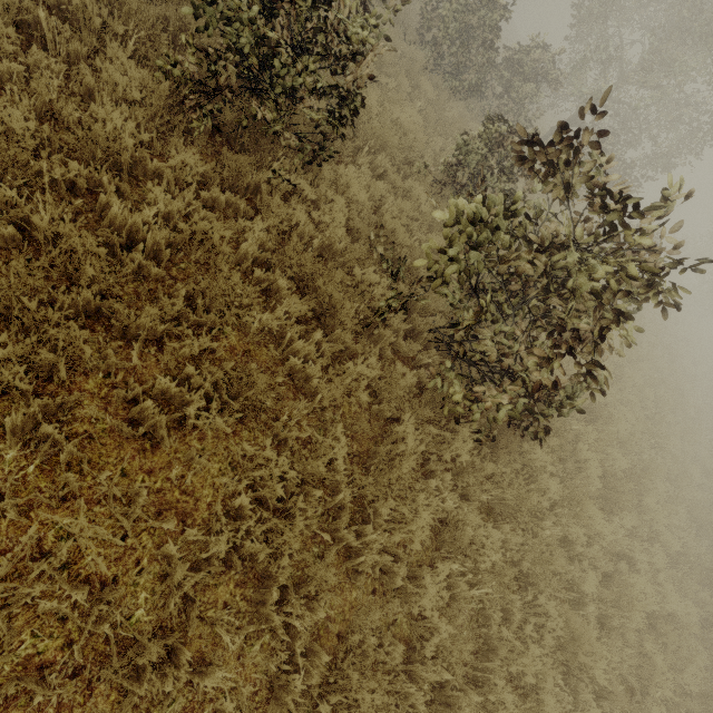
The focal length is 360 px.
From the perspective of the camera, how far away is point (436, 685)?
3242 millimetres

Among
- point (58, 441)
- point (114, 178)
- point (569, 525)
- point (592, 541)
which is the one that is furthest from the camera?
point (592, 541)

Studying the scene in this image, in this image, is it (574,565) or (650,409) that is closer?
(574,565)

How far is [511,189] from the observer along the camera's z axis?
7.65 meters

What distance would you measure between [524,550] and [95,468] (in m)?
5.25

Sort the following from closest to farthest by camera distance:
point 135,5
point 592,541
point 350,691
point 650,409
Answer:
point 350,691
point 135,5
point 592,541
point 650,409

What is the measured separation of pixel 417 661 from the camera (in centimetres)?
350

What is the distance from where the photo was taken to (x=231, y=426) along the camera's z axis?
343 cm

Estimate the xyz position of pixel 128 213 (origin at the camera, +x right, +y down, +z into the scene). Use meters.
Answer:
(-2.07, -1.30, 3.23)

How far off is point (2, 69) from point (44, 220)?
1957 mm

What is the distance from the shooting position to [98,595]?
2434 millimetres

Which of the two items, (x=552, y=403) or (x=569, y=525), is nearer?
(x=552, y=403)

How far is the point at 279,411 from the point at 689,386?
2033 centimetres

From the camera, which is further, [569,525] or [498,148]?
[498,148]

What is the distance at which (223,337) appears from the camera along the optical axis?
3773mm

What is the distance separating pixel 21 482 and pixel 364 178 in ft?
19.3

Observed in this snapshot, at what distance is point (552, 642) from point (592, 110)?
591 cm

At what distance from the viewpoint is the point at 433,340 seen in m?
5.84

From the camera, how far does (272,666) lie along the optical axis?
107 inches

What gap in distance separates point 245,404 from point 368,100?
6447mm

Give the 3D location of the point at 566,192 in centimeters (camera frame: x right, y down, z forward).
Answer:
(204, -160, 346)

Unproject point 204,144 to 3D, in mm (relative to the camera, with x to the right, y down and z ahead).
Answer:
(-2003, -2795, 4695)

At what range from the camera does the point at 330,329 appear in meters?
4.54
